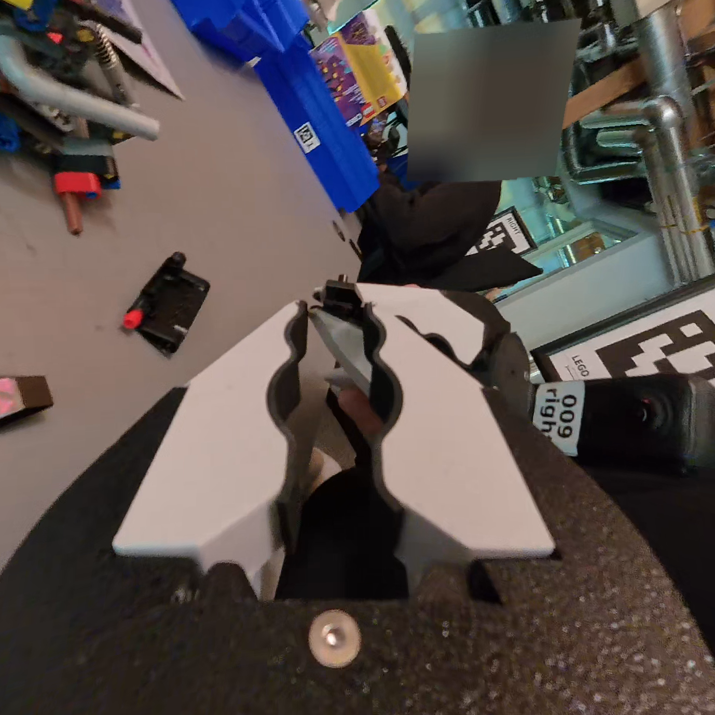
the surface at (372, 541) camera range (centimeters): 24.3
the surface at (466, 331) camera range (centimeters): 20.5
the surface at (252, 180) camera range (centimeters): 38.0
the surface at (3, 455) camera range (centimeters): 10.7
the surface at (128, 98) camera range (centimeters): 16.5
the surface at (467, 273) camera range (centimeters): 121.7
